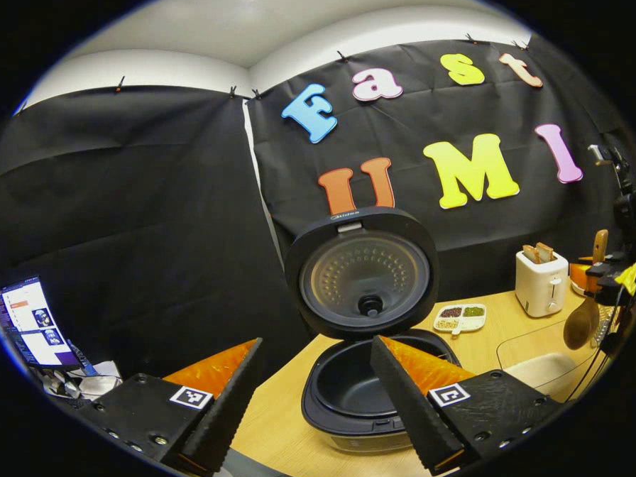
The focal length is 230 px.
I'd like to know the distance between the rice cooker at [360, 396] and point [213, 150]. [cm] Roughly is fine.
I'd say 108 centimetres.

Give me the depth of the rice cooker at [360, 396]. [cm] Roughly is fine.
I'd estimate 28 centimetres.

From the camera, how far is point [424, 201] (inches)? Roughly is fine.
Approximately 29 inches.

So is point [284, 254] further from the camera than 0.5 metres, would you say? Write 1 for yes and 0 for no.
1

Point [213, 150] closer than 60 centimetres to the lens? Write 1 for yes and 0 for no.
0

